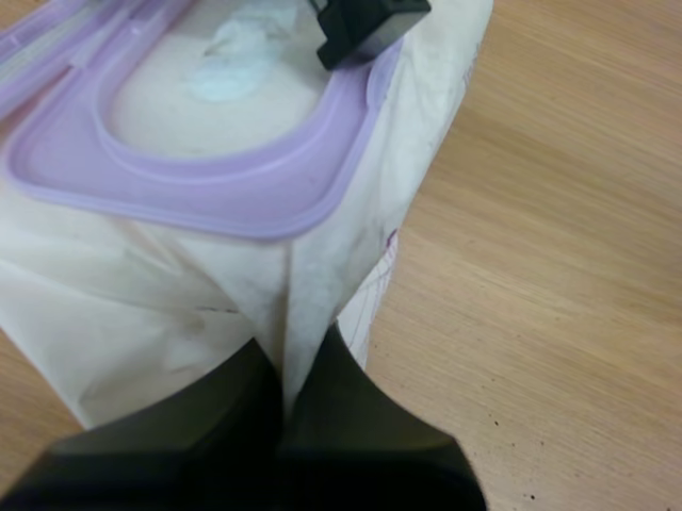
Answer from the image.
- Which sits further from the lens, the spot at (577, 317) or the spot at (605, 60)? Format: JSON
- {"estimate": "spot at (605, 60)"}
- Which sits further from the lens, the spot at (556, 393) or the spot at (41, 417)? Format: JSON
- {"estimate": "spot at (556, 393)"}
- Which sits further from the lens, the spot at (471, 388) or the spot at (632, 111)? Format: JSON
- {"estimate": "spot at (632, 111)"}
